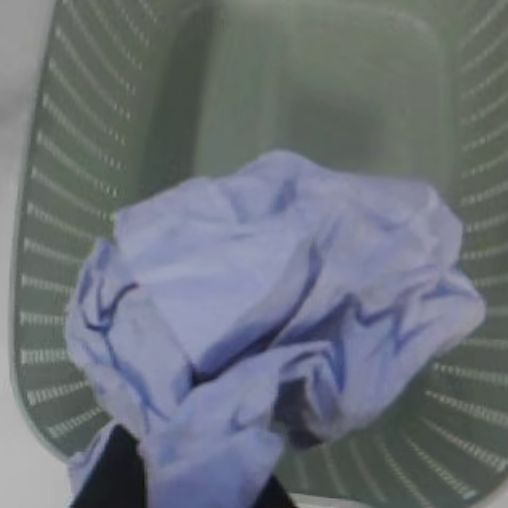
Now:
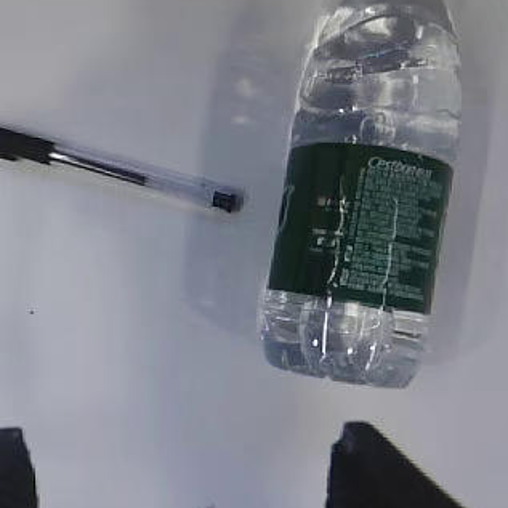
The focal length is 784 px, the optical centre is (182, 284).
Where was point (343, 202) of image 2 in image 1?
out of view
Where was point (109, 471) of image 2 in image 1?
out of view
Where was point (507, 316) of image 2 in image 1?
out of view
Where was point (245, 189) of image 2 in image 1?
out of view
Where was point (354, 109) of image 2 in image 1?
out of view
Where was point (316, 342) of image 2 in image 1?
out of view
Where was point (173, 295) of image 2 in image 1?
out of view
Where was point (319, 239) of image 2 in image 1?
out of view
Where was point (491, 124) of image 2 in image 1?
out of view
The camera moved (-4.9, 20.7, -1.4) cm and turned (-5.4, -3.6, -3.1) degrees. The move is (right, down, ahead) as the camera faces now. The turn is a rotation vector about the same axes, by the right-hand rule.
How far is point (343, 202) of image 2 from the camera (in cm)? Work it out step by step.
In image 1: out of view, so can't triangulate
Depth ≈ 27.0 cm
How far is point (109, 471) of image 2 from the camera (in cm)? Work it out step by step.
In image 1: out of view, so can't triangulate
Depth ≈ 34.1 cm
